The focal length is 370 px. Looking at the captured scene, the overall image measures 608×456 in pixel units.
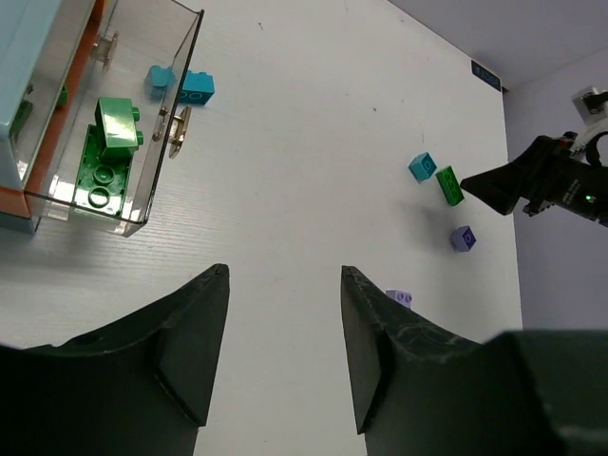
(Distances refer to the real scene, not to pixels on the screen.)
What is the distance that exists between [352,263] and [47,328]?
1.126 ft

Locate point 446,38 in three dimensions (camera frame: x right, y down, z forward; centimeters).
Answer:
(28.9, -37.3, 71.4)

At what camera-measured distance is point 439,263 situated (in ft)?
1.962

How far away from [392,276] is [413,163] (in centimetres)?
18.5

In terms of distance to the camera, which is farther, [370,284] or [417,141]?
[417,141]

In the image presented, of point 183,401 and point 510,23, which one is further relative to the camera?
point 510,23

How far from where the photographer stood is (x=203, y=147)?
408mm

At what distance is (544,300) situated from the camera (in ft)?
2.408

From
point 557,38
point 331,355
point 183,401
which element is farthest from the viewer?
point 557,38

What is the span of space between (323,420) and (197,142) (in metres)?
0.350

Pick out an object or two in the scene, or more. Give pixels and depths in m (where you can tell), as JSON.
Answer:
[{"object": "small dark label", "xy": [484, 75], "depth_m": 0.782}, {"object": "clear wall", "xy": [160, 77]}]

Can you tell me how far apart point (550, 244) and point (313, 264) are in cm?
56.1

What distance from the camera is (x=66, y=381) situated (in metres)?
0.049

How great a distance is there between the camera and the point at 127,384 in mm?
63

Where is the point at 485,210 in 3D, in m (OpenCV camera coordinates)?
(0.357, -0.040, 0.700)

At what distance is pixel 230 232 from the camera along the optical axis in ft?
1.342

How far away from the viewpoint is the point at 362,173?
0.534 meters

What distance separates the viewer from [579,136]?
0.435 metres
